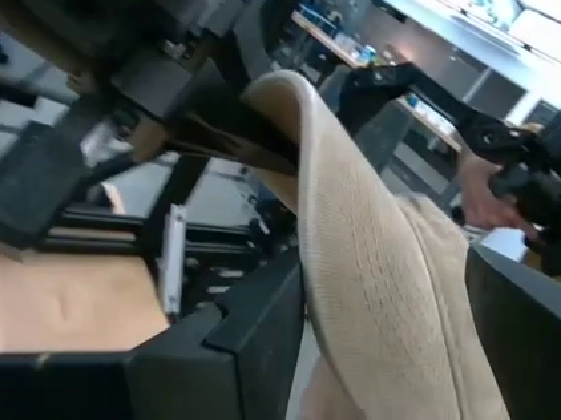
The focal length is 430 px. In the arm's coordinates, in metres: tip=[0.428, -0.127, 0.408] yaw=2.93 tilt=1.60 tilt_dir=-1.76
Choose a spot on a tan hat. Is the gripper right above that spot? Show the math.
Tan hat: at (384, 246)
Spot straight below the gripper: (373, 277)
Offset right in the image ≈ 0.000 m
Offset up in the image ≈ 0.008 m
Image right, in the arm's axes = (cos(yaw), sin(yaw)) = (cos(2.93), sin(2.93)) = (-0.978, 0.210)
Image up, in the arm's axes = (-sin(yaw), cos(yaw)) = (-0.210, -0.978)
Move = offset right · image right + offset up · image up = 0.000 · (-0.978, 0.210) + 0.008 · (-0.210, -0.978) = (-0.002, -0.008) m
Goal = tip + move = (0.428, -0.127) + (-0.002, -0.008) = (0.426, -0.135) m
Length of the move = √((-0.002)² + (-0.008)²) = 0.008 m
Lined up (within 0.02 m)? 0.008 < 0.02, so yes
